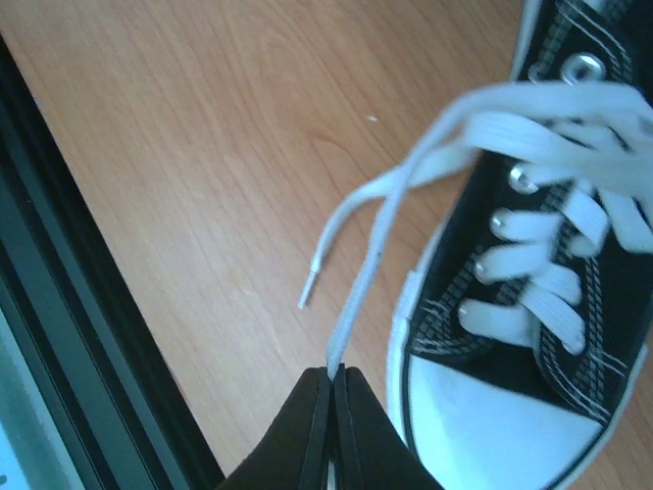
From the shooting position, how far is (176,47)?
20.7cm

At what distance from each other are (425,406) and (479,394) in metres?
0.02

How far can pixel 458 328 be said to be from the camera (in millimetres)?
141

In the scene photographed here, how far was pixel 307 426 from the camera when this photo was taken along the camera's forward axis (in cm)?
6.1

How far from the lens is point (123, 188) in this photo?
212 millimetres

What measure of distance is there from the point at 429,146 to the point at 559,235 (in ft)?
0.22

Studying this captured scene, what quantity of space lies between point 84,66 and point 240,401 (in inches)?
7.79

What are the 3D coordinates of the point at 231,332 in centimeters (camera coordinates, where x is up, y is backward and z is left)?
(-4.4, -20.1, 4.8)

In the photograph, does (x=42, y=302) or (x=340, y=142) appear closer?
(x=340, y=142)

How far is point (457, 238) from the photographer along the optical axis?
0.15 m

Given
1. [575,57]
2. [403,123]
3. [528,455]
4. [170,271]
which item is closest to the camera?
[575,57]

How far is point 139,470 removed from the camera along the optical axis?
8.28 inches

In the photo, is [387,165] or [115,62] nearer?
[387,165]

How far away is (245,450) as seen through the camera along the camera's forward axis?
0.20 metres

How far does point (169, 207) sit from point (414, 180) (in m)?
0.12

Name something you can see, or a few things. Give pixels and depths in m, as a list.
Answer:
- toe cap (490,428): 0.139 m

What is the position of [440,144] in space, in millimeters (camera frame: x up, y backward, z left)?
(45, -181, -51)

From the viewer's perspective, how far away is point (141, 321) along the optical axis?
0.21 m
